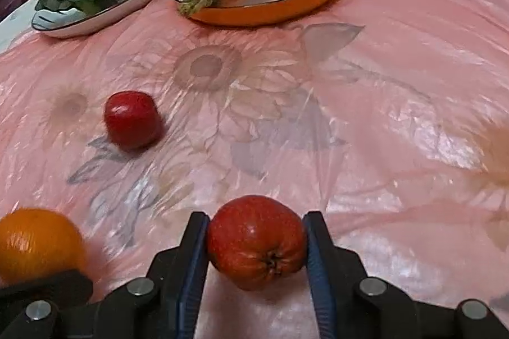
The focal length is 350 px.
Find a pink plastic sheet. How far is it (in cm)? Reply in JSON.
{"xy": [460, 126], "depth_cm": 16.1}
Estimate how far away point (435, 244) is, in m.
0.13
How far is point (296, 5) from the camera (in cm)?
24.9
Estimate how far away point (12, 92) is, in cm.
26.2
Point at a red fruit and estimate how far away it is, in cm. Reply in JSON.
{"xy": [254, 237], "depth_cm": 9.9}
